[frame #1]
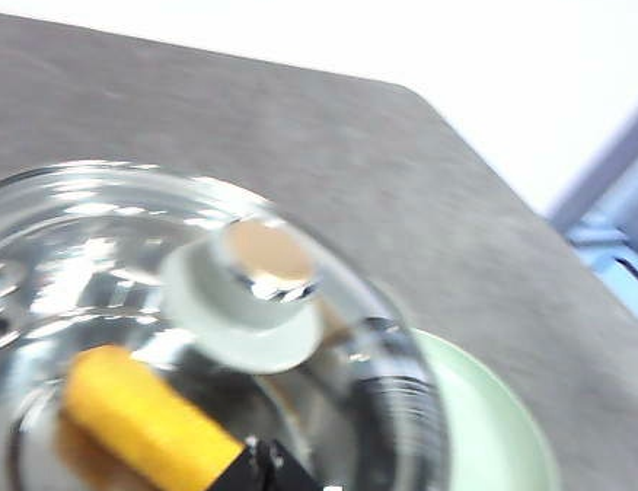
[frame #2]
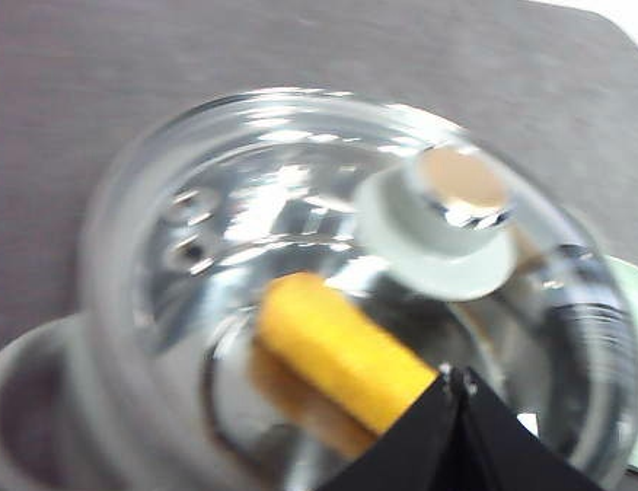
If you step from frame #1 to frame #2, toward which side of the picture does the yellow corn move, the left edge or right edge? Right edge
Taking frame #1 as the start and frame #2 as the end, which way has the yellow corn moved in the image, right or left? Right
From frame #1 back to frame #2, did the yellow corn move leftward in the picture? No
